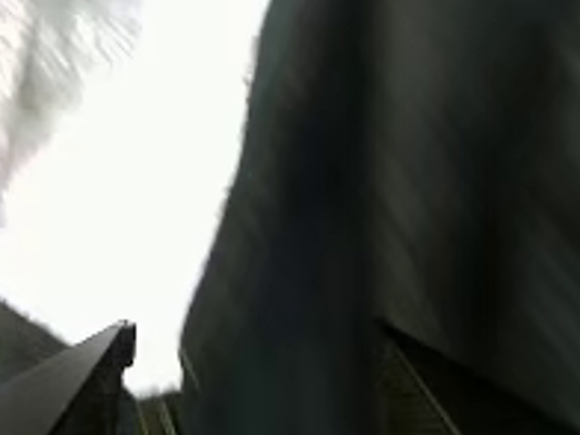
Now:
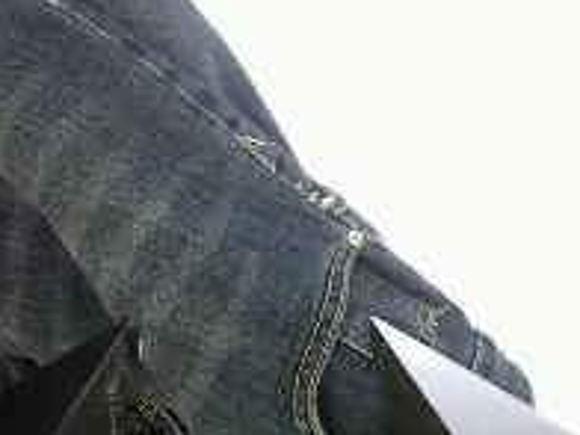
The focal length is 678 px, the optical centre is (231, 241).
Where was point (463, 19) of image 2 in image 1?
out of view
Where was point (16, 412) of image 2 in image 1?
on the gripper
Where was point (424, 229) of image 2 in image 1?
out of view
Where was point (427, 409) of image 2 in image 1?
on the gripper
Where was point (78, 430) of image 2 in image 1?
on the gripper
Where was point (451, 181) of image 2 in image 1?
out of view
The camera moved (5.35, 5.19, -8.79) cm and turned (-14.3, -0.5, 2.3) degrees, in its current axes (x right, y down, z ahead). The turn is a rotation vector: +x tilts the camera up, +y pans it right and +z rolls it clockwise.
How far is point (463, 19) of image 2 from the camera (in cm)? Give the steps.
In image 1: out of view, so can't triangulate
Estimated depth: about 33.8 cm
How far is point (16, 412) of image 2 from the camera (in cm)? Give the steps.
In image 1: it moves with the camera, so can't triangulate
Estimated depth: about 13.3 cm
